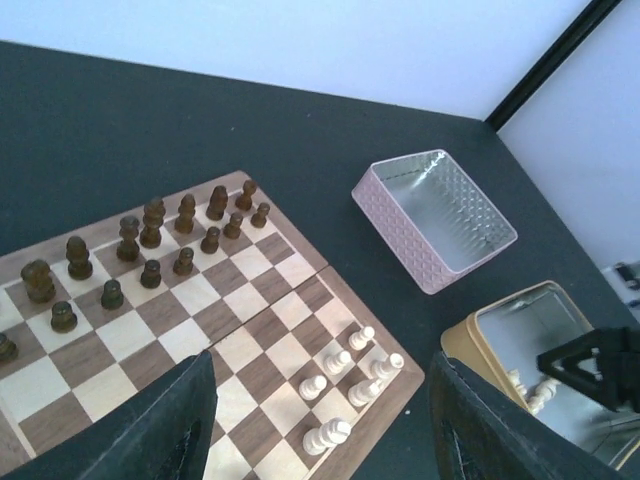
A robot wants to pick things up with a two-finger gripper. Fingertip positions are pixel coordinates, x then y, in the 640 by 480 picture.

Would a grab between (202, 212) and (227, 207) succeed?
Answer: Yes

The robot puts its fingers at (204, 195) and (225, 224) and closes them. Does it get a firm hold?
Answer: Yes

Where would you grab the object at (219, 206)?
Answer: [[199, 194], [233, 224]]

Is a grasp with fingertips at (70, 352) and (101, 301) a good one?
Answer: No

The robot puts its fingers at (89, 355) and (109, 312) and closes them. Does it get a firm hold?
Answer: No

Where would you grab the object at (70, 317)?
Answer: [[53, 342], [73, 300]]

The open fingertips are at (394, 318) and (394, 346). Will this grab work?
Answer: No

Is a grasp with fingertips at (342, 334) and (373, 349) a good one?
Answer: Yes

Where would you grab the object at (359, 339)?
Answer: [[355, 355], [359, 326]]

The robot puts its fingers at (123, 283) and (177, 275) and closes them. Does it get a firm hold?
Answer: Yes

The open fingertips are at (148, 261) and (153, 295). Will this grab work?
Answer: Yes

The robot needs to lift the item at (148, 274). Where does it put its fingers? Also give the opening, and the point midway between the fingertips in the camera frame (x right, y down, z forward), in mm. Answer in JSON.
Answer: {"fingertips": [[133, 285], [168, 272]], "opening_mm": 29, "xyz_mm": [-135, 29, 311]}

